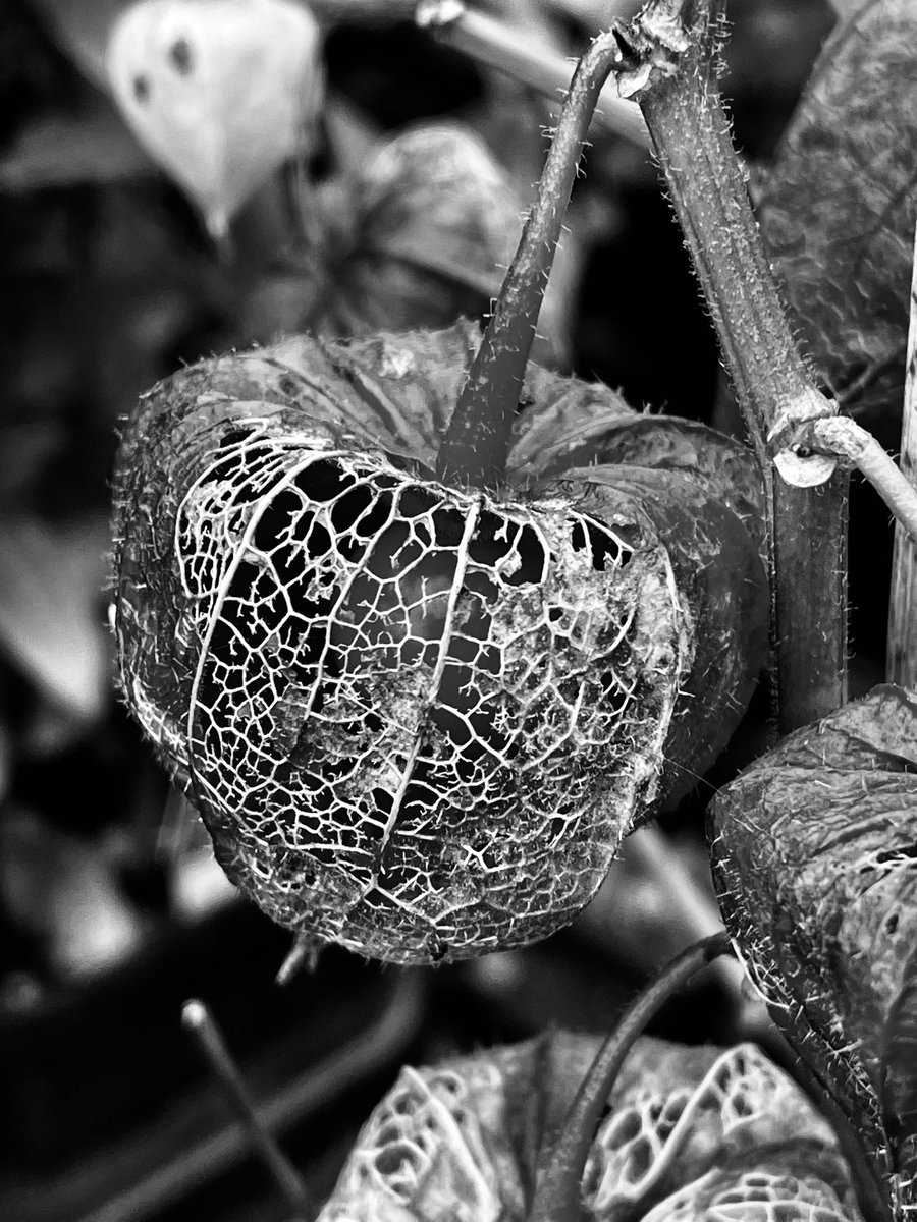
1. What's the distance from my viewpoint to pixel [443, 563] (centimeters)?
13.5
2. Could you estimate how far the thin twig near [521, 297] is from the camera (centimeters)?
13.8
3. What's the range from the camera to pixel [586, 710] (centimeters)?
13.5
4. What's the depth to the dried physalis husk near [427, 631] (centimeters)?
13.4
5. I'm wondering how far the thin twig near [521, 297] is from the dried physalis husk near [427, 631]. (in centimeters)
2.2
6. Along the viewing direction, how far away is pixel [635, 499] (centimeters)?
13.9
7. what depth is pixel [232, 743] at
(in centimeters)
13.8
